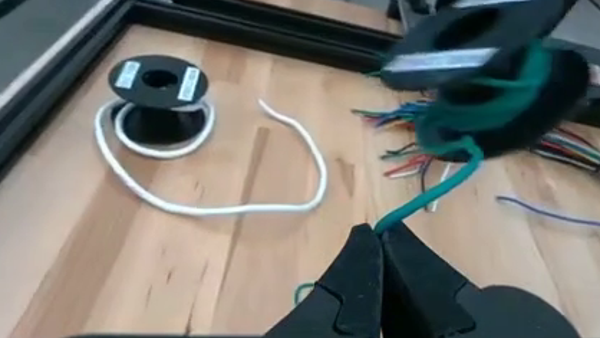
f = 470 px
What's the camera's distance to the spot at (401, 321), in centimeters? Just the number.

8

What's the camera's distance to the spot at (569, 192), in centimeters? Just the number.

39

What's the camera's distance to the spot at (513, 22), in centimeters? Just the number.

16

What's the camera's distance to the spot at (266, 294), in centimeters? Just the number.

26

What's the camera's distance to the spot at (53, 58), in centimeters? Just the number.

36

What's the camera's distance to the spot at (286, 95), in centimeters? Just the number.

42

